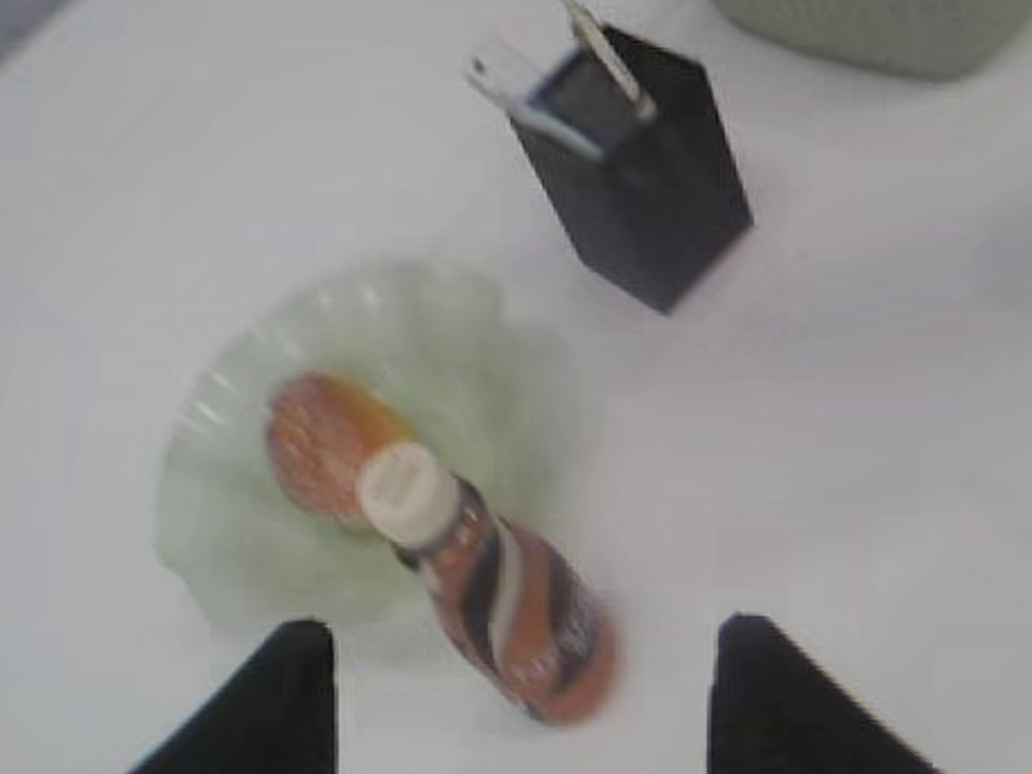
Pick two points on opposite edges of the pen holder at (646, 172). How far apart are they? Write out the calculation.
True size ~ 12.6 cm
Edge pixels: (585, 53), (696, 275)
Size in pixels = sqrt((696 - 585)**2 + (275 - 53)**2) = 248 px
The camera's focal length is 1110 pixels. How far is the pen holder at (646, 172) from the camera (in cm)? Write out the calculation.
Depth = focal length * true size / size in pixels = 1110 * 12.6 / 248 = 56.4 cm
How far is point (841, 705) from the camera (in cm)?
9.5
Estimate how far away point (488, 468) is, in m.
0.571
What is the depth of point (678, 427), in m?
0.547
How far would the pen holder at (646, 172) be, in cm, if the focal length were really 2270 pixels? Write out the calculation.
Depth = focal length * true size / size in pixels = 2270 * 12.6 / 248 = 115.3 cm
